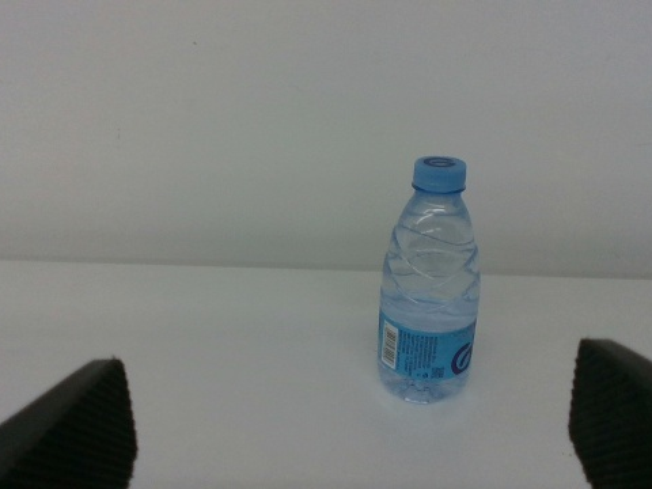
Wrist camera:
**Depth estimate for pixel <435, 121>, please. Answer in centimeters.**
About 60.3 centimeters

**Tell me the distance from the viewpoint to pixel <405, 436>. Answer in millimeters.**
About 406 millimeters

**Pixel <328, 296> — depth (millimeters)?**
About 573 millimeters

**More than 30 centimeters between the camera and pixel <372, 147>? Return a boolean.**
True

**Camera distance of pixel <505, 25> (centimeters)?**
About 56.4 centimeters

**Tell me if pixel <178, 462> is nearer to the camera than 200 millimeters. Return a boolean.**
False

